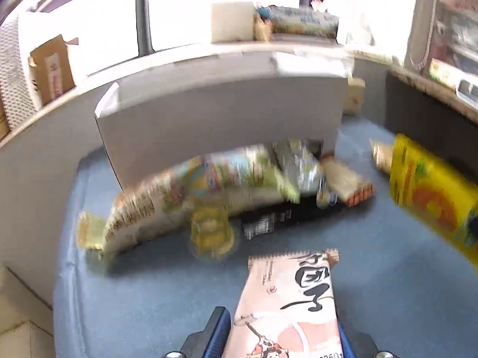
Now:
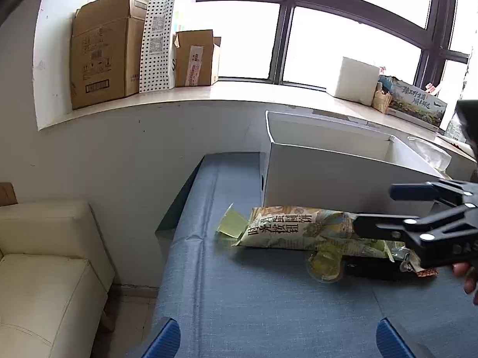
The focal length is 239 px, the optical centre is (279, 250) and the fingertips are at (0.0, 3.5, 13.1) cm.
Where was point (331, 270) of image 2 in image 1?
[223, 241]
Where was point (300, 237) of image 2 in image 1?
[162, 216]
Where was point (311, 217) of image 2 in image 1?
[164, 185]
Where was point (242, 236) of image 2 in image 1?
[104, 243]
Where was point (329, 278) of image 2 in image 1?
[222, 252]
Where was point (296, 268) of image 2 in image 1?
[177, 256]
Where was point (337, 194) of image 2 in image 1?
[206, 140]
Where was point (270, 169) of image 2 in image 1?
[109, 148]
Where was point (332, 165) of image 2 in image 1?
[184, 109]
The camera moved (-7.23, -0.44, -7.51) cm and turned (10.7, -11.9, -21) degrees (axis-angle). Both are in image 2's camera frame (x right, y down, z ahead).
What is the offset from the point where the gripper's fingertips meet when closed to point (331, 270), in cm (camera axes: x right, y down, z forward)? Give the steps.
Match in image 1: (223, 241)
Lens distortion: small
With the camera's turn undone = (223, 241) rotated by (-10.7, 11.9, 21) degrees = (271, 274)
Shift in x = 271 - 331 = -60 px
Pixels from centre = 271 - 279 = -8 px
Depth = (focal length × move right - pixels from centre × move ahead) / shift = (239 × (-7.23) - (-8) × (-7.51)) / (-60) = (-1727.97 - 60.08) / (-60) = -1788.05 / (-60) = 29.8 cm
Right of the camera ≈ 6.6 cm
Down from the camera ≈ 2.6 cm
From the fingertips = (right, down, depth) - fingertips = (6.6, 2.6, 29.8) - (0.0, 3.5, 13.1) = (6.6, -0.9, 16.7) cm
Would the fingertips close on that exact spot? no
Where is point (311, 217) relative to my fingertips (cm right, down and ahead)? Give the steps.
Match in image 1: (164, 185)
Lens distortion: too large to triangulate
Depth ≈ 27.0 cm
Right of the camera = (x - centre x) × depth / focal length = (311 - 279) × 27.0 / 239 = 3.6 cm
Down from the camera = (y - centre y) × depth / focal length = (217 - 250) × 27.0 / 239 = -3.7 cm
From the fingertips = (right, down, depth) - fingertips = (3.6, -3.7, 27.0) - (0.0, 3.5, 13.1) = (3.6, -7.2, 13.9) cm
Would the fingertips close on that exact spot? no
